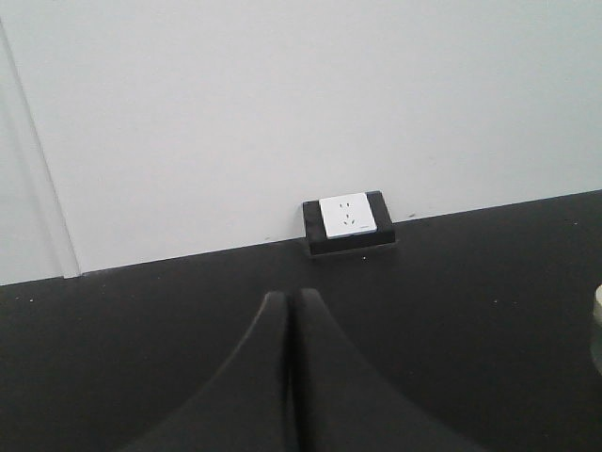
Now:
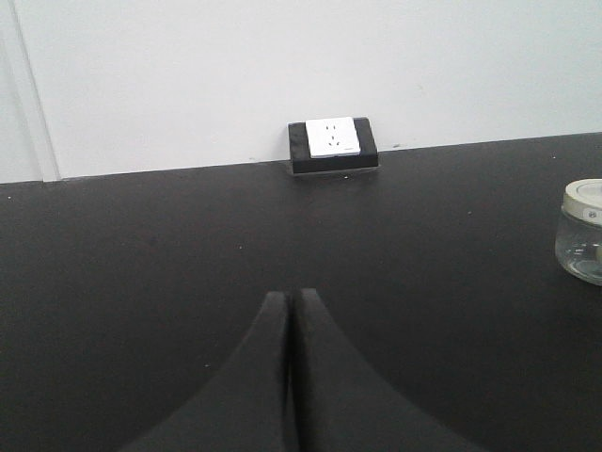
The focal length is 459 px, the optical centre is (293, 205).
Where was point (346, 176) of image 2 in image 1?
[364, 256]
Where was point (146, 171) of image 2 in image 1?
[163, 259]
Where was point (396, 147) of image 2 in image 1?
[412, 216]
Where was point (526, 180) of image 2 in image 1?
[549, 253]
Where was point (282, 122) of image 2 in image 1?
[296, 201]
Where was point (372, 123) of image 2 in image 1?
[385, 197]
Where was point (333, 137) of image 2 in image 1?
[348, 216]
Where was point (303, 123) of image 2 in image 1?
[317, 202]
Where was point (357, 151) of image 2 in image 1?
[373, 228]
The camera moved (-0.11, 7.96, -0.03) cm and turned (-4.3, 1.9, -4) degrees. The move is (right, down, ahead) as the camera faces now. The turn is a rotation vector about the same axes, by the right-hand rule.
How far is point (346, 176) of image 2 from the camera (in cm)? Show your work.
Match in image 1: (364, 256)
Lens distortion: small
Without the rotation = (364, 256) rotated by (4.3, -1.9, 4) degrees = (346, 225)
Disparity in y = 225 - 176 = 49 px
Pixels from centre = 225 - 205 = 20 px
Depth = (focal length * move down - pixels from centre * move ahead) / disparity = (459 * 7.96 - 20 * (-0.03)) / 49 = (3653.64 - (-0.6)) / 49 = 3654.24 / 49 = 74.6 cm
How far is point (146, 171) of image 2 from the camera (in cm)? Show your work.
Match in image 1: (163, 259)
Lens distortion: small
Without the rotation = (163, 259) rotated by (4.3, -1.9, 4) degrees = (145, 215)
Disparity in y = 215 - 171 = 44 px
Pixels from centre = 215 - 205 = 10 px
Depth = (focal length * move down - pixels from centre * move ahead) / disparity = (459 * 7.96 - 10 * (-0.03)) / 44 = (3653.64 - (-0.3)) / 44 = 3653.94 / 44 = 83.0 cm
